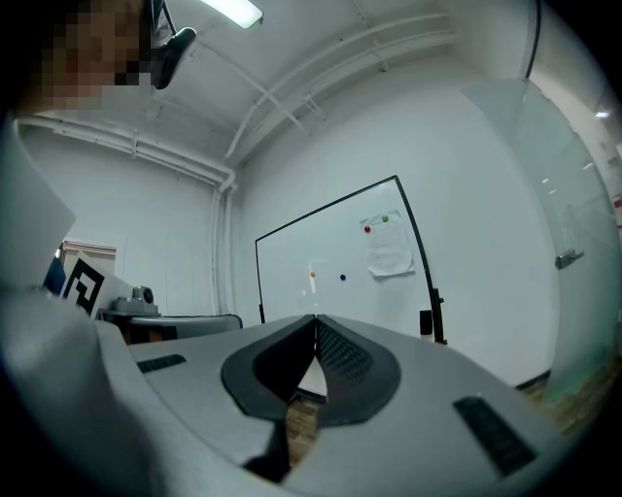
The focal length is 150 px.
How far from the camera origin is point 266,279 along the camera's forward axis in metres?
1.159

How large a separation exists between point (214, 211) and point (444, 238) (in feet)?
8.216

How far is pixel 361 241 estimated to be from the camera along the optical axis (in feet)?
2.416

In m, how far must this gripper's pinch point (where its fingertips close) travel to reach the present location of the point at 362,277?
0.667

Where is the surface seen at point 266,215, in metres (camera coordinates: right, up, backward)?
(-0.596, 0.401, -1.816)

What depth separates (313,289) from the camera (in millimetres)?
880

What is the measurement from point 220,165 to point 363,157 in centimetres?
181.1

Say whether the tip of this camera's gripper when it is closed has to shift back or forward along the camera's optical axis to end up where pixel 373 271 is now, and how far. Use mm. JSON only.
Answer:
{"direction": "forward", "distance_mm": 574}

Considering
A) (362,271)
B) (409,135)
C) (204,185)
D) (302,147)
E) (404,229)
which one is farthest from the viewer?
(204,185)

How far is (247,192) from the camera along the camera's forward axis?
2248mm

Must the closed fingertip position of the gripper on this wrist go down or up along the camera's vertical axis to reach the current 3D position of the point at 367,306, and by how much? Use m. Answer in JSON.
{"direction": "down", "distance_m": 0.249}

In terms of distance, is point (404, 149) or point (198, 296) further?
point (198, 296)

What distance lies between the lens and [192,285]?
4.571ft

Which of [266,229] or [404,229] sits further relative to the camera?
[266,229]

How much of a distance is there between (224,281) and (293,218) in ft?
4.075

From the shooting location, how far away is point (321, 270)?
0.860m

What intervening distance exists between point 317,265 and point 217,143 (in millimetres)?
2509

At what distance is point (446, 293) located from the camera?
674 millimetres

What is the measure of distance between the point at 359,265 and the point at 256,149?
2.646m

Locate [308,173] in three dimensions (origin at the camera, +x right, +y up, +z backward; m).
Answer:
(-0.050, 0.792, -1.494)

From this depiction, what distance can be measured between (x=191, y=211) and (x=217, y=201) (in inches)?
15.90

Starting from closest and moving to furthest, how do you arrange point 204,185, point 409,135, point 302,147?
point 409,135 → point 302,147 → point 204,185

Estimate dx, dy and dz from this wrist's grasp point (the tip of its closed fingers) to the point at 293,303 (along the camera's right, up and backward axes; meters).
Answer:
(-0.124, -0.341, -0.856)

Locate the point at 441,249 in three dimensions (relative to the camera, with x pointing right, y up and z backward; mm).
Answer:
(800, -24, -742)

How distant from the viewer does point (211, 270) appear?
62.97 inches

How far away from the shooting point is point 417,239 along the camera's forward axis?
0.577 m
